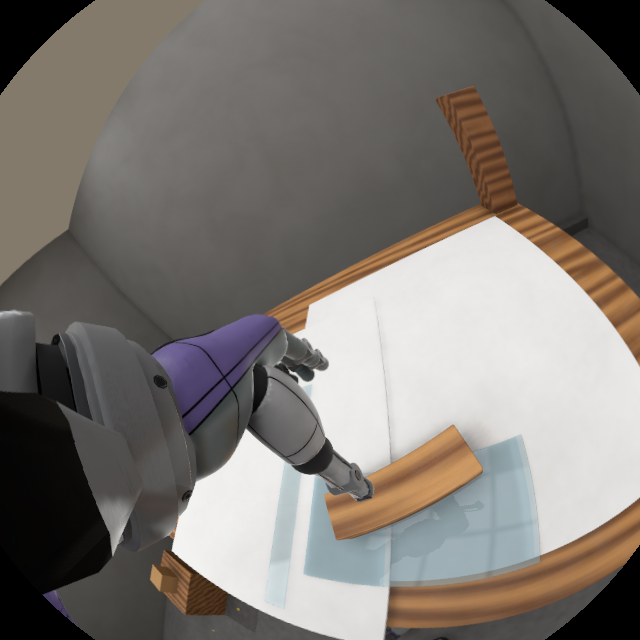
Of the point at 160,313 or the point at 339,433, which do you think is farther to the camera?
the point at 160,313

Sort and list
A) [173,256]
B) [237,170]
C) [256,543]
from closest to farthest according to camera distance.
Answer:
[256,543] → [237,170] → [173,256]

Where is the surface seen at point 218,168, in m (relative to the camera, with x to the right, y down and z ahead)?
(-0.593, -0.885, 1.091)

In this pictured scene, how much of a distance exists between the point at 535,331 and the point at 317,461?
0.44 meters

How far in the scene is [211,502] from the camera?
0.45 meters

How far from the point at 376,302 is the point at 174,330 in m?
2.19

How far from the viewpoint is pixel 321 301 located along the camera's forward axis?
0.82 m

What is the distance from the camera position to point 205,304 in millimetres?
1813

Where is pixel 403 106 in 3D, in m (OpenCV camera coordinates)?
(0.425, -1.086, 0.795)

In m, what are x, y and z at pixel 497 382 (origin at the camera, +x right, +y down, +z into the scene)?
(0.289, 0.102, 0.299)

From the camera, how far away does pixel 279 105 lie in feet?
2.78

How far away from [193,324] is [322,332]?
69.72 inches

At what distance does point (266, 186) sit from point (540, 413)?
57.17 inches

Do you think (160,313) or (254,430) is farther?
(160,313)

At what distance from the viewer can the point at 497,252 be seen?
0.46 metres

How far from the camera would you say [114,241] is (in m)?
1.41

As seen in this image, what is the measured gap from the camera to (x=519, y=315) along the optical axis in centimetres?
33.6

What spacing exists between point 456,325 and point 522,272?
0.21 m

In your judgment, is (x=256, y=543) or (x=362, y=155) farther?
(x=362, y=155)

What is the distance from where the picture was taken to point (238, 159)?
1.06m

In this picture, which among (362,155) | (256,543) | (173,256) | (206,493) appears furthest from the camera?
(173,256)

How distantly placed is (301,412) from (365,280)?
69.2 cm

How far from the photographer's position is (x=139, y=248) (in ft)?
4.80
